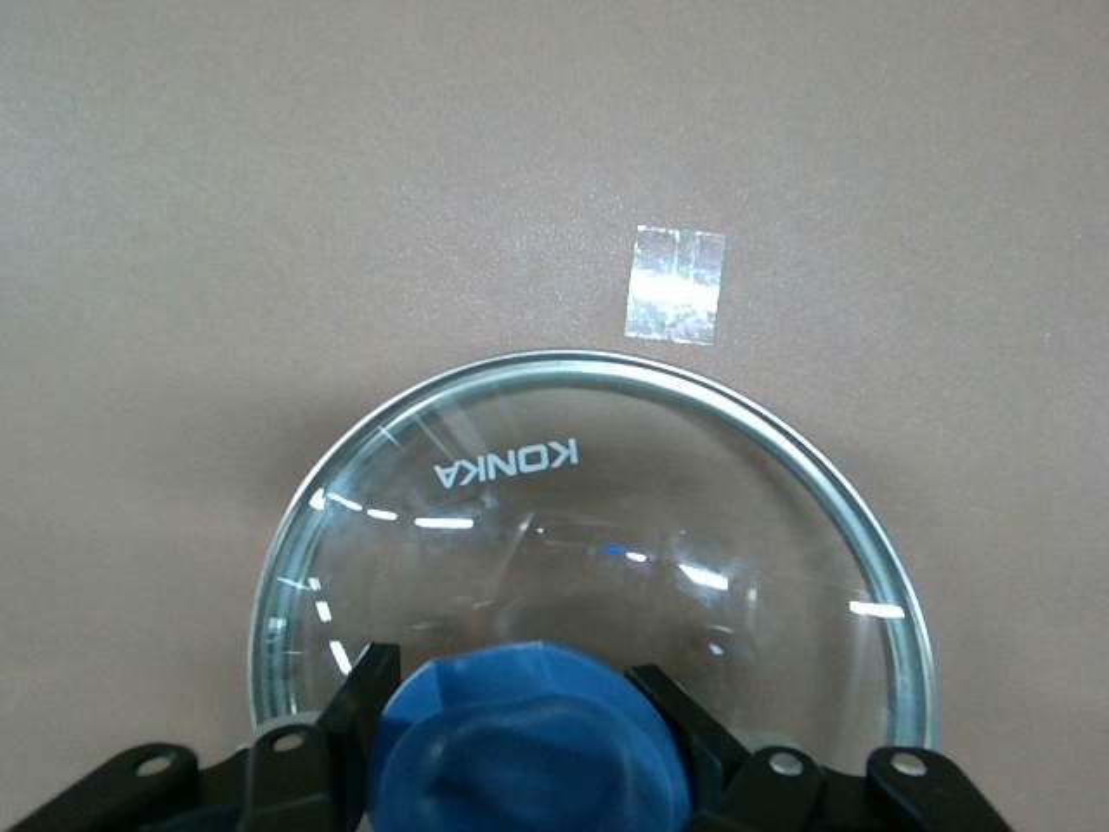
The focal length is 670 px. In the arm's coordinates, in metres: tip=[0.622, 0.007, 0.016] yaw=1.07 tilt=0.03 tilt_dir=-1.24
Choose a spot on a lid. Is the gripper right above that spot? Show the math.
Lid: at (610, 507)
Spot straight below the gripper: (517, 677)
Gap right in the picture ≈ 0.025 m
Gap up in the picture ≈ 0.039 m
Picture right, in the arm's axes = (cos(yaw), sin(yaw)) = (cos(1.07), sin(1.07)) = (0.480, 0.877)
Picture up, in the arm's axes = (-sin(yaw), cos(yaw)) = (-0.877, 0.480)
Move = gap right × picture right + gap up × picture up = 0.025 × (0.480, 0.877) + 0.039 × (-0.877, 0.480) = (-0.022, 0.041) m
Goal = tip + move = (0.622, 0.007) + (-0.022, 0.041) = (0.600, 0.048) m
Length of the move = √((-0.022)² + 0.041²) = 0.047 m
Lined up (within 0.02 m)? 0.047 ≥ 0.02, so no
